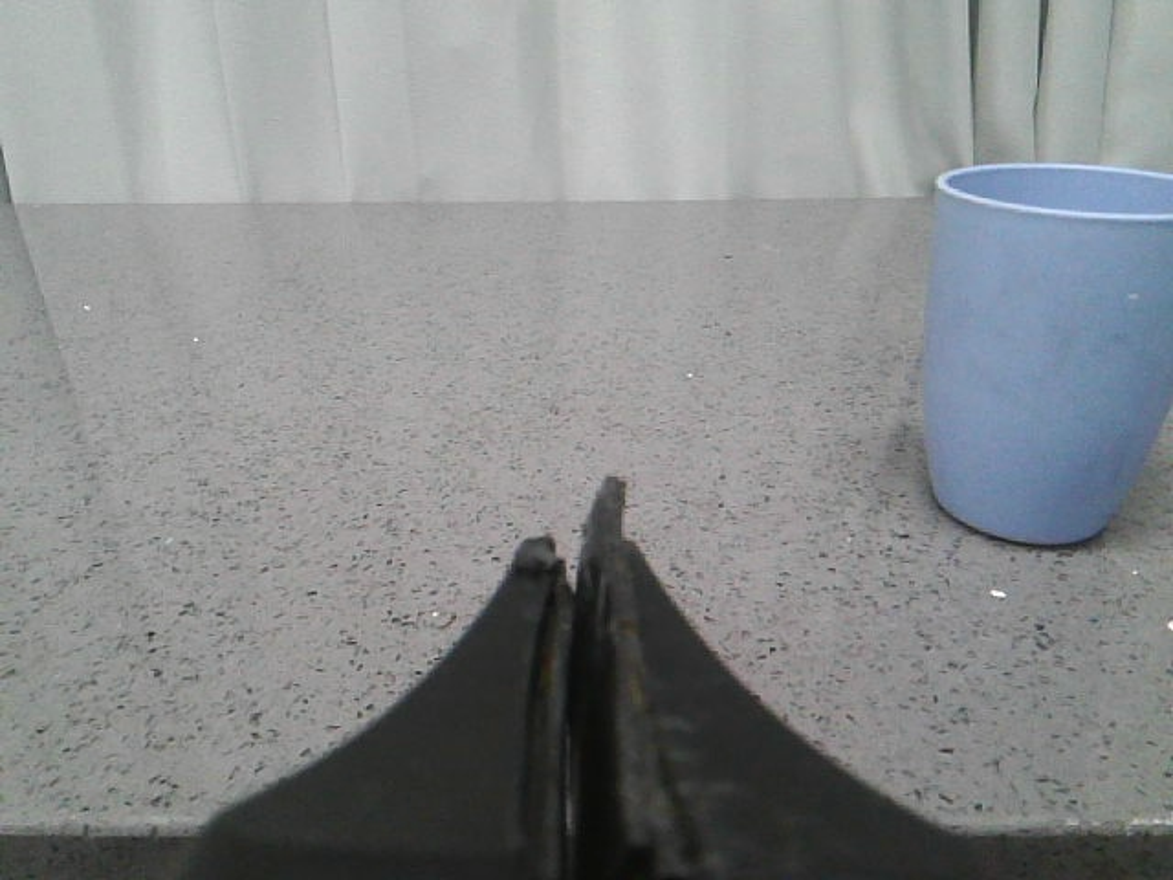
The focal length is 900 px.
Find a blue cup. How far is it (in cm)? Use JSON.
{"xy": [1045, 351], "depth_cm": 24.7}
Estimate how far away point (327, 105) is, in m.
0.734
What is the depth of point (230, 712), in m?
0.219
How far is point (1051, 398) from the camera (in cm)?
25.2
